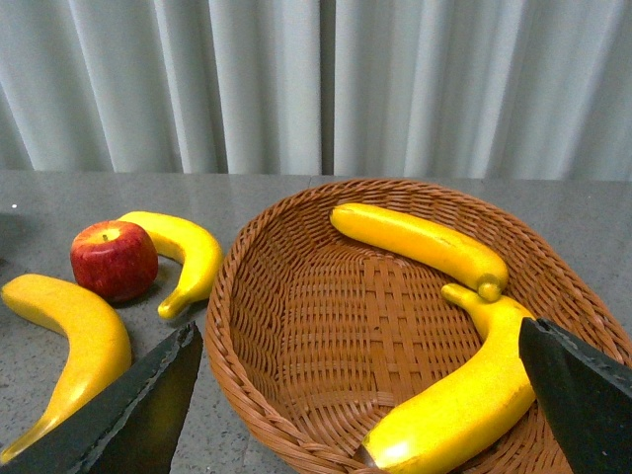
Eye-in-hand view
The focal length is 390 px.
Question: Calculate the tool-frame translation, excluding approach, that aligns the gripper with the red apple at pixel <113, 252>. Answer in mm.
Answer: Left: 183mm / down: 106mm.

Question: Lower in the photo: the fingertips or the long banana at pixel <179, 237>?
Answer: The fingertips.

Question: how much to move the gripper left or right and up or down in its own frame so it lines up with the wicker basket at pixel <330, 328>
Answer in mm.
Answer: Right: 3mm / down: 150mm.

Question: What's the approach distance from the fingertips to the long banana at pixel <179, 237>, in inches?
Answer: 10.5in.

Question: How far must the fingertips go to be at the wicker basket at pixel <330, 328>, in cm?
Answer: 22.3cm.

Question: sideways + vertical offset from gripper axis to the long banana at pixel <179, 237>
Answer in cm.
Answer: Left: 14.7cm / down: 12.4cm.

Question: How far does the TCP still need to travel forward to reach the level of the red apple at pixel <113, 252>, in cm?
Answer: 20.9cm.

